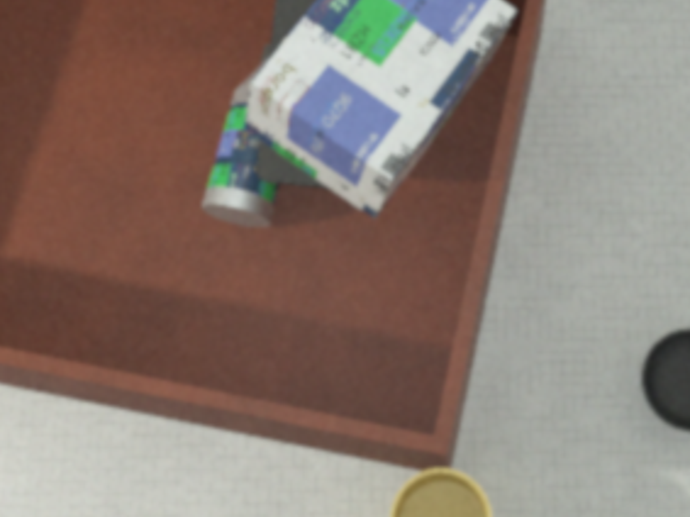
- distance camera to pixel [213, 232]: 109 cm.
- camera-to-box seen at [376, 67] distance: 89 cm.
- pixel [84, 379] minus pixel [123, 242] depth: -20 cm.
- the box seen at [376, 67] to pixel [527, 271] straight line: 26 cm.
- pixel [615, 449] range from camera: 101 cm.
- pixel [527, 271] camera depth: 106 cm.
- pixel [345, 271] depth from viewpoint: 107 cm.
